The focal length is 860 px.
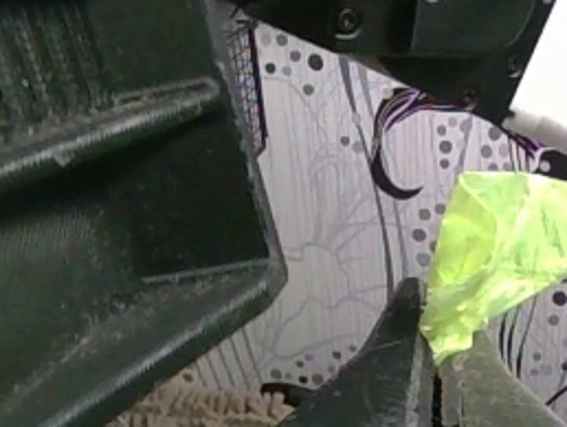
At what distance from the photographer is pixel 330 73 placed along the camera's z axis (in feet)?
2.658

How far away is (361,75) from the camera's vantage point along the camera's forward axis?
2.625 feet

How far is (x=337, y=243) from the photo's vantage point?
2.918 ft

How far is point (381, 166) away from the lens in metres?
0.834

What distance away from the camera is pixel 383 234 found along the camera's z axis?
2.842 feet

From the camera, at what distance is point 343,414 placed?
9.0 cm

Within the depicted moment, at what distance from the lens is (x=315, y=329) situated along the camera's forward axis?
94.6cm

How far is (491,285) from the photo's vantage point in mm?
115

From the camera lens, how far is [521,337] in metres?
0.856
